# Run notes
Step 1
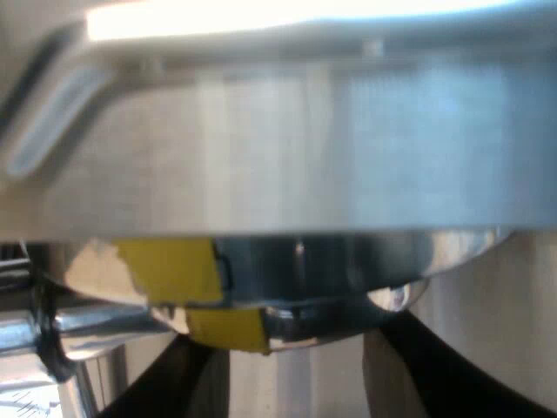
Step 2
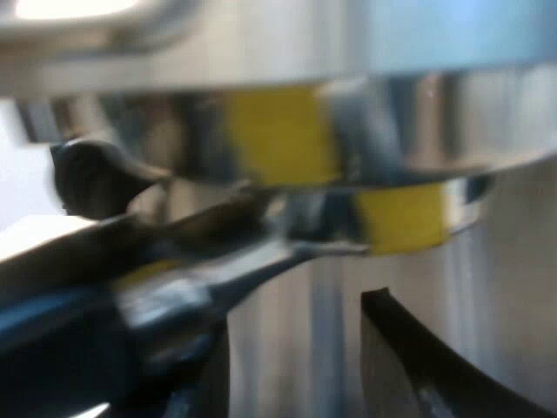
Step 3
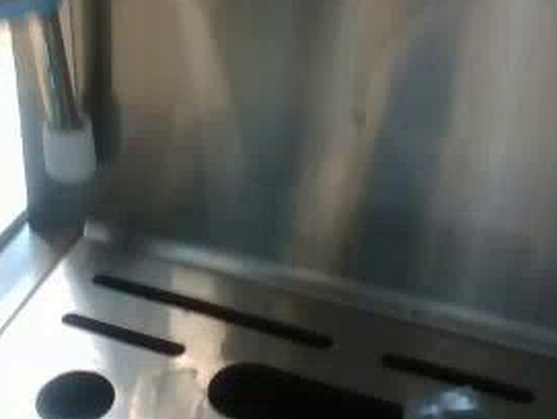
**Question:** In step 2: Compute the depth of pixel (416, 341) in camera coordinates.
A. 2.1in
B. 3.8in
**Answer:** B. 3.8in

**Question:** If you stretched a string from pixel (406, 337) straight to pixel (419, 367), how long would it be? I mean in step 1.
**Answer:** 0.4in

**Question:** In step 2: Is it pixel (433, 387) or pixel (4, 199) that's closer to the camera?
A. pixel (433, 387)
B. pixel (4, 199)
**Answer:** A. pixel (433, 387)

